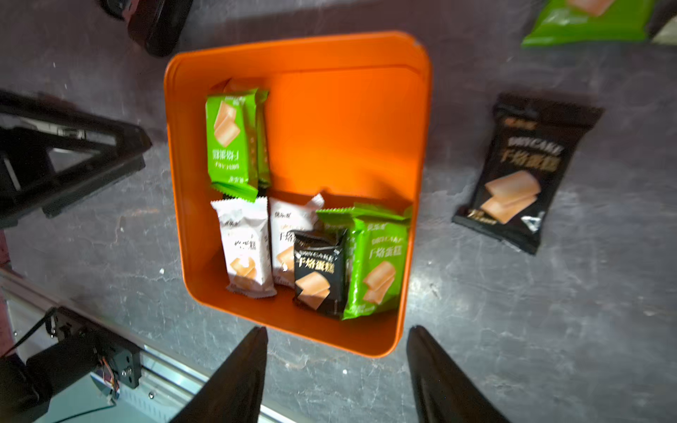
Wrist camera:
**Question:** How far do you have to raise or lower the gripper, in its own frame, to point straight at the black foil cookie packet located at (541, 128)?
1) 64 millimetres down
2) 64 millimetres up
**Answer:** 2

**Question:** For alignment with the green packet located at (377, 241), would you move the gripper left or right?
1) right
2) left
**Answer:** 1

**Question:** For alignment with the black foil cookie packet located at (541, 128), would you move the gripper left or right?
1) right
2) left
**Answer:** 1

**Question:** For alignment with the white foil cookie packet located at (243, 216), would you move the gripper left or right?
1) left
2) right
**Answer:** 1

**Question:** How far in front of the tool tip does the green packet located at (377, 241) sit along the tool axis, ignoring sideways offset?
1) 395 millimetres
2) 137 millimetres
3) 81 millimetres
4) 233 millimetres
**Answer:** 3

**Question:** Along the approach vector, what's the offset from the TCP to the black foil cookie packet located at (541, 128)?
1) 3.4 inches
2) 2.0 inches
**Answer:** 1

